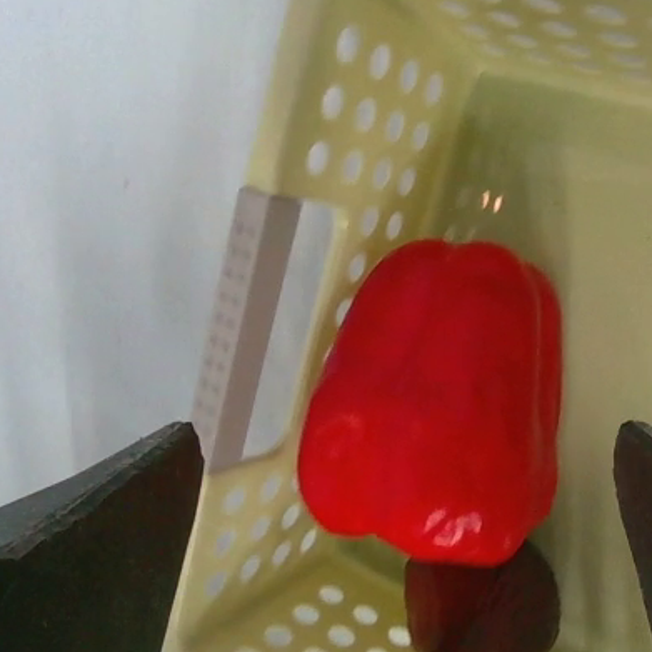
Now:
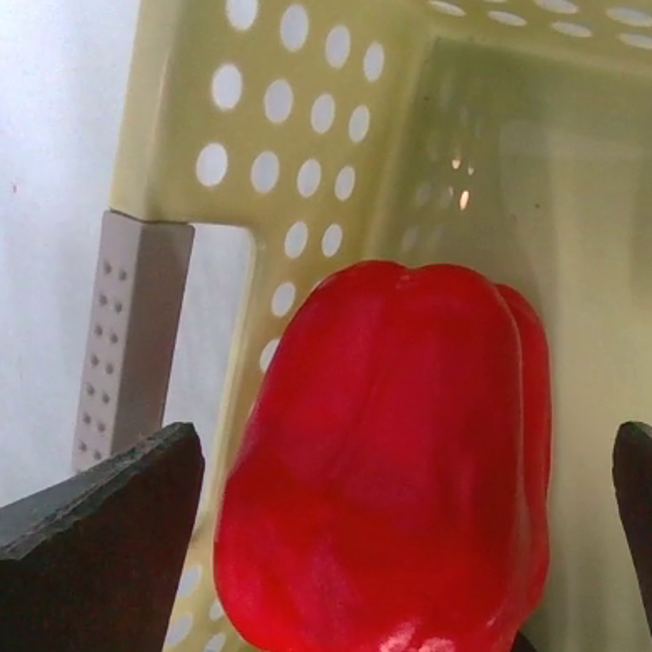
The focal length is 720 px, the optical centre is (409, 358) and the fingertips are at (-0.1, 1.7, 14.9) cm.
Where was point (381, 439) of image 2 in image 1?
[433, 366]
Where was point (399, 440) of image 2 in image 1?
[447, 367]
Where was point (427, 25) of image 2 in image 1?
[475, 63]
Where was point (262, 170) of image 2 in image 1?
[350, 166]
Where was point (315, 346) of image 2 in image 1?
[382, 300]
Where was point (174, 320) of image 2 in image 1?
[282, 273]
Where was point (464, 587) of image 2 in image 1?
[490, 479]
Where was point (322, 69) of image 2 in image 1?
[397, 93]
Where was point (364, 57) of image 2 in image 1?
[426, 85]
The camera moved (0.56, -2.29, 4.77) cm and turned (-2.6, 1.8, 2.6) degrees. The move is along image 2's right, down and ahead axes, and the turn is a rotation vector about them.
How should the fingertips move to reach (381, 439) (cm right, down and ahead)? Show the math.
Same point in image 1: (433, 366)
Lens distortion: small
Without the rotation = (433, 366) rotated by (2.6, -1.8, -2.6) degrees = (410, 333)
Shift in y = 333 - 439 = -106 px
Pixels from centre = 333 - 358 = -25 px
Depth = (focal length * move down - pixels from centre * move ahead) / shift = (720 * (-2.29) - (-25) * 4.77) / (-106) = (-1648.8 - (-119.25)) / (-106) = -1529.55 / (-106) = 14.4 cm
Right of the camera = (x - centre x) * depth / focal length = (381 - 409) * 14.4 / 720 = -0.6 cm
Down from the camera = (y - centre y) * depth / focal length = (439 - 358) * 14.4 / 720 = 1.6 cm
From the fingertips = (right, down, depth) - fingertips = (-0.6, 1.6, 14.4) - (-0.1, 1.7, 14.9) = (-0.5, -0.1, -0.5) cm
Between the fingers? yes
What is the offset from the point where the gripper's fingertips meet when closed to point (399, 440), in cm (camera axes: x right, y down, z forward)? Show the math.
Same point in image 1: (447, 367)
Lens distortion: small
Without the rotation = (447, 367) rotated by (2.6, -1.8, -2.6) degrees = (424, 333)
Shift in y = 333 - 440 = -107 px
Pixels from centre = 333 - 358 = -25 px
Depth = (focal length * move down - pixels from centre * move ahead) / shift = (720 * (-2.29) - (-25) * 4.77) / (-107) = (-1648.8 - (-119.25)) / (-107) = -1529.55 / (-107) = 14.3 cm
Right of the camera = (x - centre x) * depth / focal length = (399 - 409) * 14.3 / 720 = -0.2 cm
Down from the camera = (y - centre y) * depth / focal length = (440 - 358) * 14.3 / 720 = 1.6 cm
From the fingertips = (right, down, depth) - fingertips = (-0.2, 1.6, 14.3) - (-0.1, 1.7, 14.9) = (-0.1, -0.1, -0.6) cm
Between the fingers? yes
